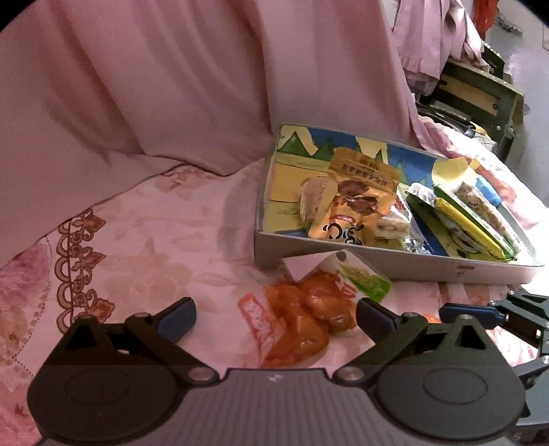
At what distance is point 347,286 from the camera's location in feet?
0.51

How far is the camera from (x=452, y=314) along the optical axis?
15.8 centimetres

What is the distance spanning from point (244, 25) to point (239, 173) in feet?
0.74

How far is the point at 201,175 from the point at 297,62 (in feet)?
0.79

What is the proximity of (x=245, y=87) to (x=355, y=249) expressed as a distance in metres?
0.31

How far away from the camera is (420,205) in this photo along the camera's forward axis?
266mm

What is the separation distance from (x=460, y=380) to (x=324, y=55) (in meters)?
0.47

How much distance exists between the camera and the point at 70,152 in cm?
23.0

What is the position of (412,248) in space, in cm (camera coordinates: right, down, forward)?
(12.7, 0.9, 21.4)

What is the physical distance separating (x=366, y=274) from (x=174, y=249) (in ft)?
0.45

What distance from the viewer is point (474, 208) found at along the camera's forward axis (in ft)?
0.80

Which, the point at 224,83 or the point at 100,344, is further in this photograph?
the point at 224,83

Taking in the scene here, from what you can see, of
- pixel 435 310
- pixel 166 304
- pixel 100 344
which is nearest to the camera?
pixel 100 344

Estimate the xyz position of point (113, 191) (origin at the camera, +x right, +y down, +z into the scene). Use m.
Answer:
(-0.172, -0.050, 0.225)

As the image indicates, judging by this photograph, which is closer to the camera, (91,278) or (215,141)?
(91,278)

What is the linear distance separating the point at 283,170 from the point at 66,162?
27.9cm

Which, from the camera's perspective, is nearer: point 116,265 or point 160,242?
point 116,265

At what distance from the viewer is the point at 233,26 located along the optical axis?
0.26m

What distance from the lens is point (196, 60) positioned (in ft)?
0.90

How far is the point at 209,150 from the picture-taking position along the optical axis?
0.32 metres

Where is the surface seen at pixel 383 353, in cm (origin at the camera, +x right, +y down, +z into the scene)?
(3.3, 3.5, 6.8)

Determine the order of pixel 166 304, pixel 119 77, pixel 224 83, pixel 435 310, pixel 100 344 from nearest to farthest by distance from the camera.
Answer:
pixel 100 344 < pixel 166 304 < pixel 435 310 < pixel 119 77 < pixel 224 83

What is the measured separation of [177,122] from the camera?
30.3cm
